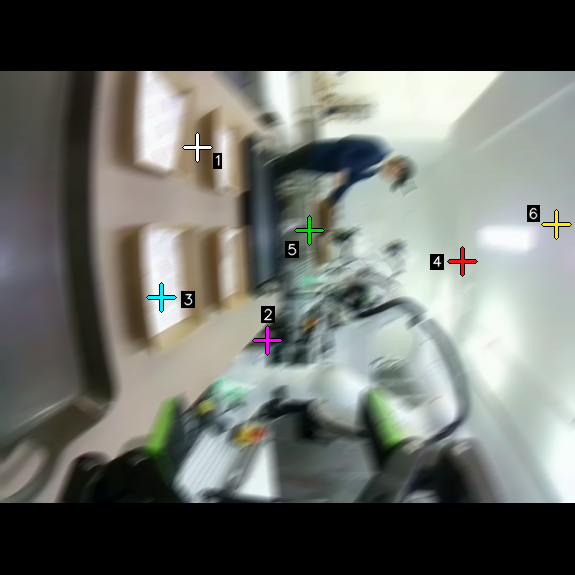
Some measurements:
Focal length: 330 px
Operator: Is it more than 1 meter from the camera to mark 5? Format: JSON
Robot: {"value": true}
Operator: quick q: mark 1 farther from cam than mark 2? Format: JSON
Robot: {"value": false}
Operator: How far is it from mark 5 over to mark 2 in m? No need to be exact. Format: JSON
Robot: {"value_m": 0.9}
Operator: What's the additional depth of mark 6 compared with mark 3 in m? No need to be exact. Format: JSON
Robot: {"value_m": 1.3}
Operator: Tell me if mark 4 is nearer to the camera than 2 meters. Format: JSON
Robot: {"value": false}
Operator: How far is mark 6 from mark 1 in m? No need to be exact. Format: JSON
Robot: {"value_m": 2.5}
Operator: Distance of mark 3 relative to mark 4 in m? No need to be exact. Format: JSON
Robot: {"value_m": 3.8}
